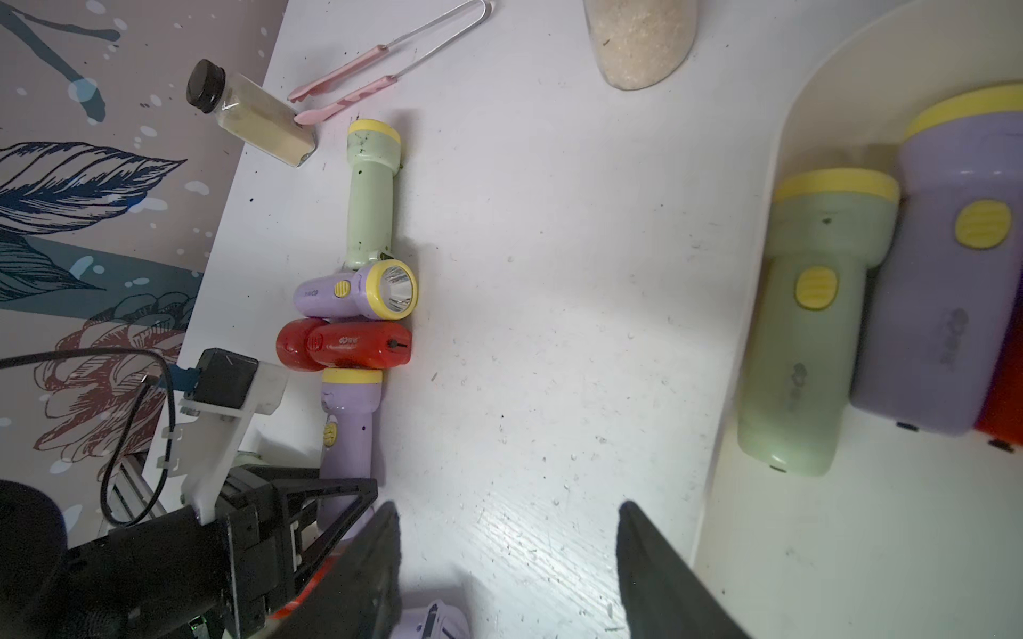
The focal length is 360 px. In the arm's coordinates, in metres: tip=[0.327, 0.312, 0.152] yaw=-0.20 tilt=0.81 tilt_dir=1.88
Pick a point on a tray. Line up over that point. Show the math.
Tray: pixel (830, 553)
Where the gripper would land: (616, 457)
Gap right in the image ≈ 0.094 m
Gap up in the image ≈ -0.033 m
Image right, in the arm's axes = (cos(yaw), sin(yaw)) = (cos(-0.20), sin(-0.20)) = (0.980, -0.199)
Image up, in the arm's axes = (-sin(yaw), cos(yaw)) = (0.199, 0.980)
Move = gap right · image right + gap up · image up = 0.094 · (0.980, -0.199) + (-0.033) · (0.199, 0.980) = (0.086, -0.051) m
Goal = tip + move = (0.327, 0.312) + (0.086, -0.051) = (0.413, 0.261) m
Length of the move = √(0.086² + (-0.051)²) = 0.100 m
Already lined up (within 0.02 m)? 0.100 ≥ 0.02, so no
